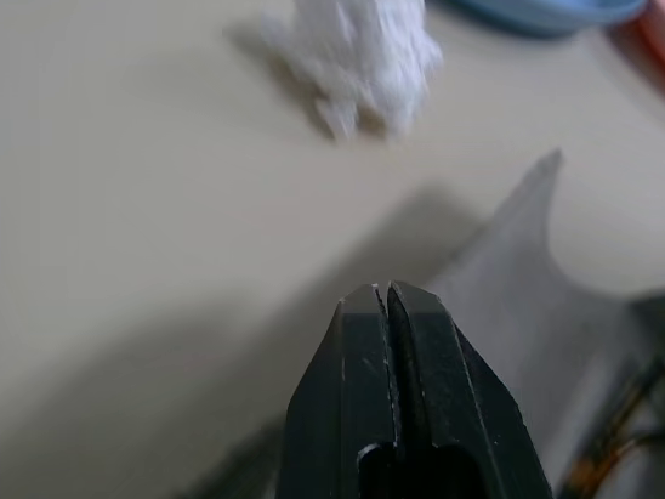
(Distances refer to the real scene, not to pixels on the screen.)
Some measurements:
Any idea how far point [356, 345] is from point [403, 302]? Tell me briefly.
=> Approximately 14 mm.
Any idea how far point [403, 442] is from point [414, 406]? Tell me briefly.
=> Approximately 5 mm.
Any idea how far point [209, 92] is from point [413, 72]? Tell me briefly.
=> Approximately 75 mm.
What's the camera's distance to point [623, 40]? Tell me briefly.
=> Somewhere near 305 mm.
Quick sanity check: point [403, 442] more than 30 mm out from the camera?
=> yes
